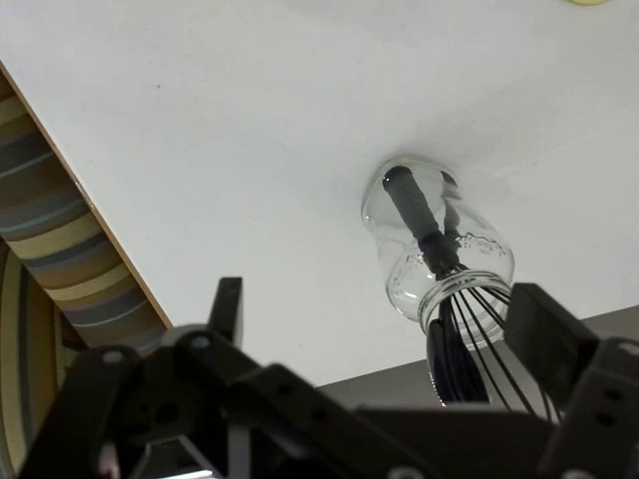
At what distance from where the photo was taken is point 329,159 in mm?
442

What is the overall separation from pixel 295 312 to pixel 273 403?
0.460 metres

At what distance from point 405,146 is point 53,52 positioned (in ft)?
0.980

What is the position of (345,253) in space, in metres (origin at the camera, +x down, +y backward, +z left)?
(0.015, -0.502, -0.026)

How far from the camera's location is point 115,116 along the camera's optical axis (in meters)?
0.401

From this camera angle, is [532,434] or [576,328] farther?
[576,328]

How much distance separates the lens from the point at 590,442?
0.259ft

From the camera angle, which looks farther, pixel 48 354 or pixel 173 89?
pixel 48 354

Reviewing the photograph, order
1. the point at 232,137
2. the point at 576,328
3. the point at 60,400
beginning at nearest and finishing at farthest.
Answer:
the point at 60,400 < the point at 576,328 < the point at 232,137

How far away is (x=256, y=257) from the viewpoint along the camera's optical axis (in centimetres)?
49.5

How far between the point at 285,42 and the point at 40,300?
488mm

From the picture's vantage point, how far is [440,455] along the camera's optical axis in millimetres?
85

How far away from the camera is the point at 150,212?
1.488 ft

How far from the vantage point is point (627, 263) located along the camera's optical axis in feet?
1.803

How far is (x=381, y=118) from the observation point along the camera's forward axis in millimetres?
426

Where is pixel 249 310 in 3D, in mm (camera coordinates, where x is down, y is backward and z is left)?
(78, -534, 78)

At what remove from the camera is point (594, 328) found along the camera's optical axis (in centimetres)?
107.0

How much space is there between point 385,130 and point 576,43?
0.164 metres

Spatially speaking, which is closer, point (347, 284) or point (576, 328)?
point (576, 328)

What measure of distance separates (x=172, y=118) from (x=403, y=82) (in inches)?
7.70

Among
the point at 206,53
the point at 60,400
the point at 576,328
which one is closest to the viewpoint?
the point at 60,400

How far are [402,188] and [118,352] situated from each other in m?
0.340

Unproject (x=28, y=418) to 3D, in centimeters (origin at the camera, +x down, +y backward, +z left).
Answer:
(21.7, -56.9, 35.2)
